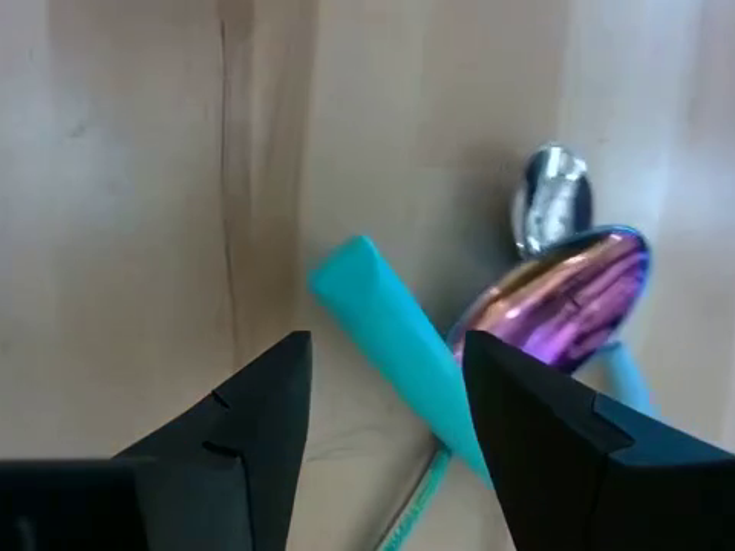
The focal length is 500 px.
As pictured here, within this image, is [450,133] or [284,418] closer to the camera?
[284,418]

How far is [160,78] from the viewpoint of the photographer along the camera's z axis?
0.370 ft

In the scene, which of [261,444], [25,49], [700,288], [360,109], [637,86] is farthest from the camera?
[700,288]

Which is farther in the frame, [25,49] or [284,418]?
[25,49]

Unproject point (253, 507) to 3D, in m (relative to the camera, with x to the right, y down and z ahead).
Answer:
(-0.014, 0.029, 0.061)

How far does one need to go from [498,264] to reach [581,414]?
0.275ft

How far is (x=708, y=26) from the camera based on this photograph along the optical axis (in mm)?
159

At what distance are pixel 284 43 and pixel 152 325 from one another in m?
0.076

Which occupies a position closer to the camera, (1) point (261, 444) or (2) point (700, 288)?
(1) point (261, 444)

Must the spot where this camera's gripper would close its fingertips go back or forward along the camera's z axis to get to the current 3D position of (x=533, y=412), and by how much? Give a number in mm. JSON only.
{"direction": "back", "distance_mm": 31}

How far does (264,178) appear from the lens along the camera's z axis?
4.90 inches

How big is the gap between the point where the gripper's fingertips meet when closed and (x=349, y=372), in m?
0.036

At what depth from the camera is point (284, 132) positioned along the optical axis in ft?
0.407

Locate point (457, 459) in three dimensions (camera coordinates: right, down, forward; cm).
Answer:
(2.8, 5.8, 15.8)

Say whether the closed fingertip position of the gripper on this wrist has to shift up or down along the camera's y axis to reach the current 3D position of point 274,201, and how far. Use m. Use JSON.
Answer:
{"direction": "up", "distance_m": 0.037}

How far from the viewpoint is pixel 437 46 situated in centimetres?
13.3

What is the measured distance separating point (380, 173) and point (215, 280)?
5.2 centimetres

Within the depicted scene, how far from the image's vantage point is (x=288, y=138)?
4.91 inches

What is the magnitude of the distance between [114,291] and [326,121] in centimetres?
6.7

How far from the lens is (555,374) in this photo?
8.5 centimetres

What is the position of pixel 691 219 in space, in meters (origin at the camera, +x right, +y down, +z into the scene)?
(0.111, -0.019, 0.171)

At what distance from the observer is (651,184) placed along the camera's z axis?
163mm

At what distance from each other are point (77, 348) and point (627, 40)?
17.6 centimetres

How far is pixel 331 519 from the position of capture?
148 millimetres

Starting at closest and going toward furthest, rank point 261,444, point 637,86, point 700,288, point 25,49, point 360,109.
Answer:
point 261,444 < point 25,49 < point 360,109 < point 637,86 < point 700,288

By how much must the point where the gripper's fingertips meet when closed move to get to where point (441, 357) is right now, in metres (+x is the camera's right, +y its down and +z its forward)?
(0.011, 0.003, 0.019)

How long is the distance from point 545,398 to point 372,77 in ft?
0.299
